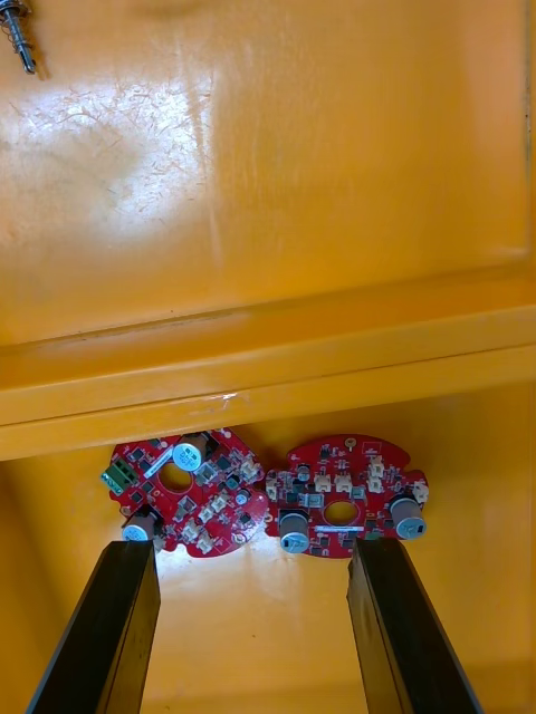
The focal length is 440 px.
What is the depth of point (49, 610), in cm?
27.8
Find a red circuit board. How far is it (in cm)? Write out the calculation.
Location: (313, 476)
Edges: (269, 499), (427, 491)
Size in the image = sqrt((427 - 269)^2 + (499 - 491)^2) = 158 px
Actual size: about 8.7 cm
Depth = focal length * actual size / size in the image = 440 * 8.7 / 158 = 24.2 cm
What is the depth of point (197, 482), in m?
0.242
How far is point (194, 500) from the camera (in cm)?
24.5
